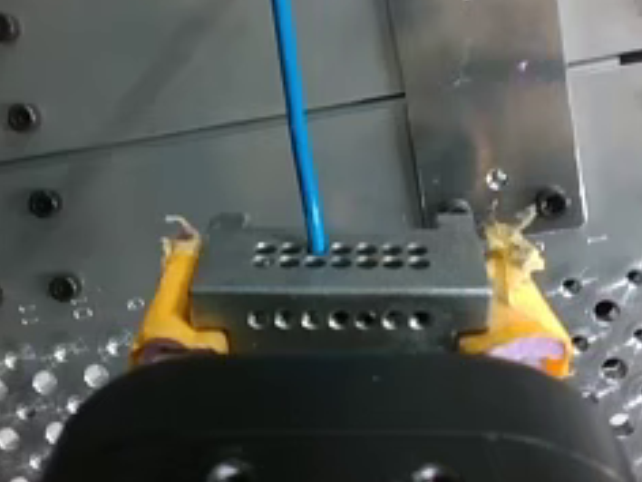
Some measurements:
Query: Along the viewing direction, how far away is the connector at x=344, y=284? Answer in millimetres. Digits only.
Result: 117
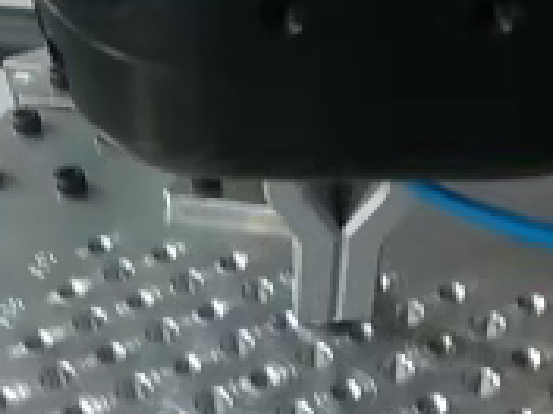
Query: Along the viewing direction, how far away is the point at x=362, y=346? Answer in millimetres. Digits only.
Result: 238
